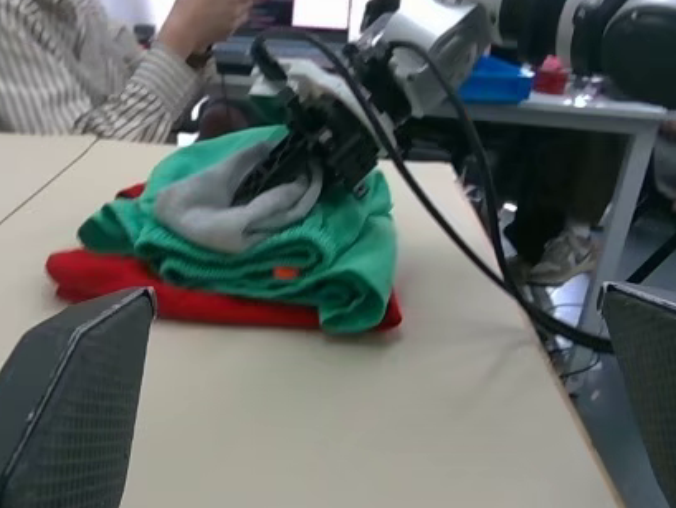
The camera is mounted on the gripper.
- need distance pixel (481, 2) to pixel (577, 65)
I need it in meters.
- About 0.070 m
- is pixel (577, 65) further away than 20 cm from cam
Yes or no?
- Yes
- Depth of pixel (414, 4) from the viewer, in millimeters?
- About 419 mm
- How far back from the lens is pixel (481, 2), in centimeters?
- About 40.6 cm
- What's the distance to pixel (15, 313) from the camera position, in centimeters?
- About 38.6 cm
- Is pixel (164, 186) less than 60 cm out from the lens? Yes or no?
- Yes
